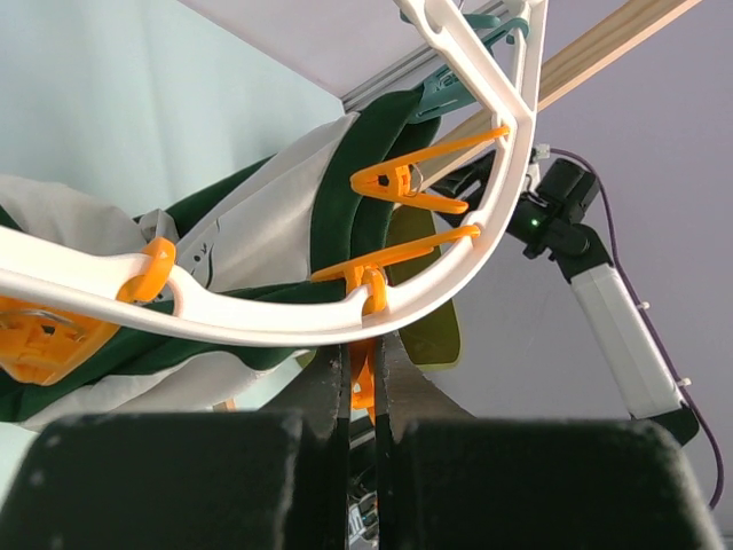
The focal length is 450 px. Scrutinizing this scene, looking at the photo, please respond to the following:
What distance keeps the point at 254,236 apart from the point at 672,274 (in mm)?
760

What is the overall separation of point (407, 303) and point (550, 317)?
79.3cm

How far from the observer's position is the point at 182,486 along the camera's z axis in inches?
1.25

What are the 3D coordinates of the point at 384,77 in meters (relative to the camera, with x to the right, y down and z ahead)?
(0.043, -0.472, 1.036)

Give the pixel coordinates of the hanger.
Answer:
(229, 327)

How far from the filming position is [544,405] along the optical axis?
2.807 ft

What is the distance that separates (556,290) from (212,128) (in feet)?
2.175

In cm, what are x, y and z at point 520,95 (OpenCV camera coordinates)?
(7.0, -8.3, 20.0)

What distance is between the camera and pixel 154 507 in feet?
0.102

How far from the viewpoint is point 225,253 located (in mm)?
289

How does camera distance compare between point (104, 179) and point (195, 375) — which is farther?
point (104, 179)

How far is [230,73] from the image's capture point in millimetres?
747

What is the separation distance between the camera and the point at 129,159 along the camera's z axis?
0.528m

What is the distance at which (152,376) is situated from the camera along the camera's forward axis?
24.8cm

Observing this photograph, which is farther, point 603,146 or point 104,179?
point 603,146

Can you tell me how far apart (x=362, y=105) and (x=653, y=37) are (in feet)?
1.947

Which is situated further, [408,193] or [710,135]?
[710,135]

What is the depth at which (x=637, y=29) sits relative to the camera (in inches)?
9.20
